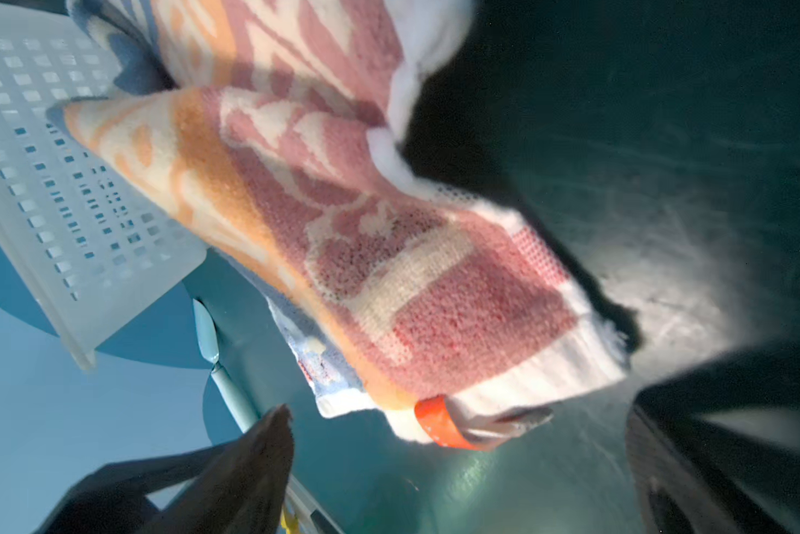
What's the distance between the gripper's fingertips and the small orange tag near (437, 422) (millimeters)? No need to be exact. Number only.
17
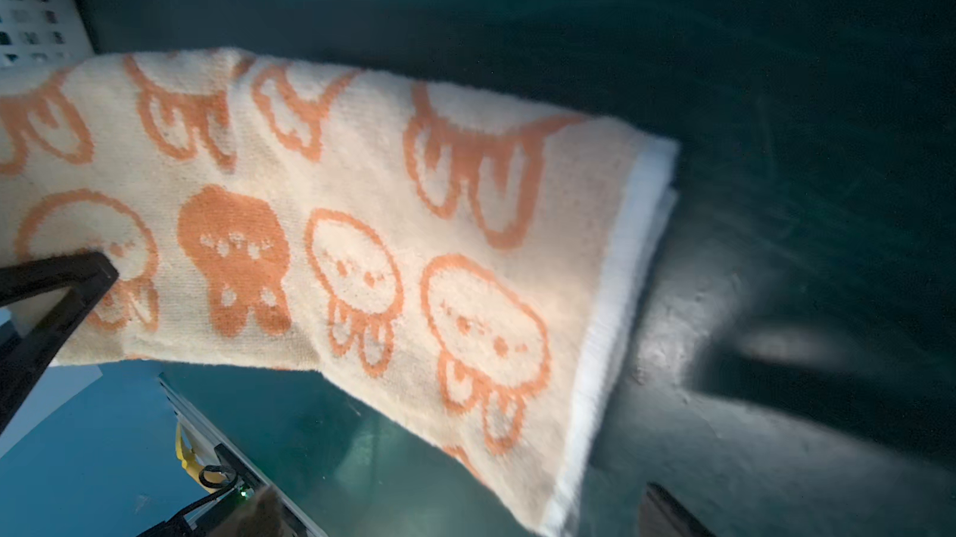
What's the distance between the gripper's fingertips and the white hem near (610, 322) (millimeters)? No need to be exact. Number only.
60
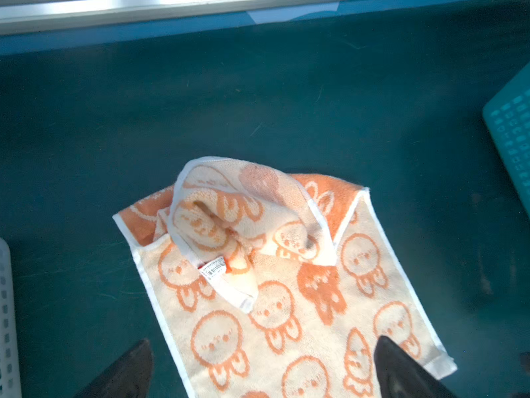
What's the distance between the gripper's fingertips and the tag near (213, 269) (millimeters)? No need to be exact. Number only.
108
